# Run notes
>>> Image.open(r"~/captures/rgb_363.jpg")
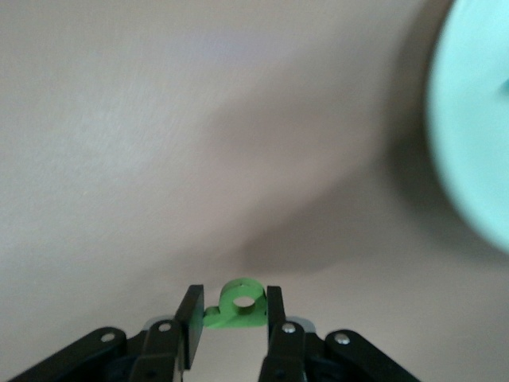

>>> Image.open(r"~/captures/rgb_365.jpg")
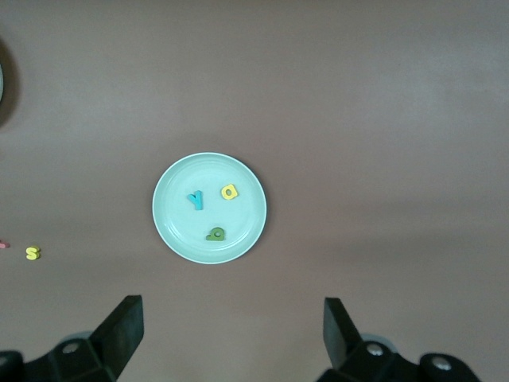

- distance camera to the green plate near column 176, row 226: 0.559 m.
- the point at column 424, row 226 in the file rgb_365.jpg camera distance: 0.558 m.
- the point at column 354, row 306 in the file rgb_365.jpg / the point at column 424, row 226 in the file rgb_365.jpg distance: 0.199 m.
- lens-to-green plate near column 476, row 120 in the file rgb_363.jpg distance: 0.171 m.
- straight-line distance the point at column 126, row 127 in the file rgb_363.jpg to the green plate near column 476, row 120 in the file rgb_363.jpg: 0.199 m.
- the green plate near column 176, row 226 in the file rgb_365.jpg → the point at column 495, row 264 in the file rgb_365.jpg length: 0.594 m.
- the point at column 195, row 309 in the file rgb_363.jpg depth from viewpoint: 0.141 m.
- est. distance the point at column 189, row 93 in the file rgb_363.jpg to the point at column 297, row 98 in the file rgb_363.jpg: 0.061 m.
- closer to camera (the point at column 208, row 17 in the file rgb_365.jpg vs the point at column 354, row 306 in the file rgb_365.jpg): The point at column 208, row 17 in the file rgb_365.jpg.
